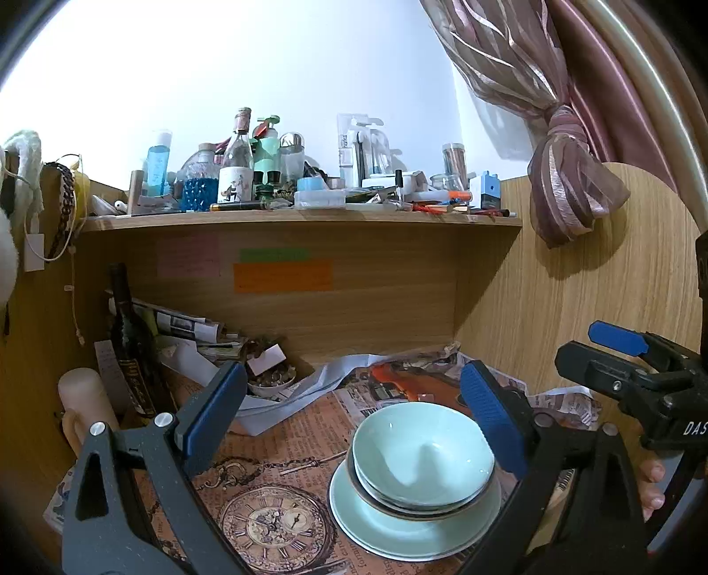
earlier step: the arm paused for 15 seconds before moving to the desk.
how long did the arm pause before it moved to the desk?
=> it paused for 15 seconds.
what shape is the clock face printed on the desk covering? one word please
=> round
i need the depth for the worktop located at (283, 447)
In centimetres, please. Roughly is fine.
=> about 35 centimetres
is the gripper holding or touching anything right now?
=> no, the gripper in front looks open and isn't holding anything.
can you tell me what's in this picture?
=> a gripper with blue pads is over a desk covered in printed paper, with a stack of pale green bowls and plates, a dark bottle, and a wooden shelf full of bottles and small items behind.
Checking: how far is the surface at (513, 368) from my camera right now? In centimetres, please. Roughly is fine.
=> about 46 centimetres
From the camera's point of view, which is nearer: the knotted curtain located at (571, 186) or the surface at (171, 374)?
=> the knotted curtain located at (571, 186)
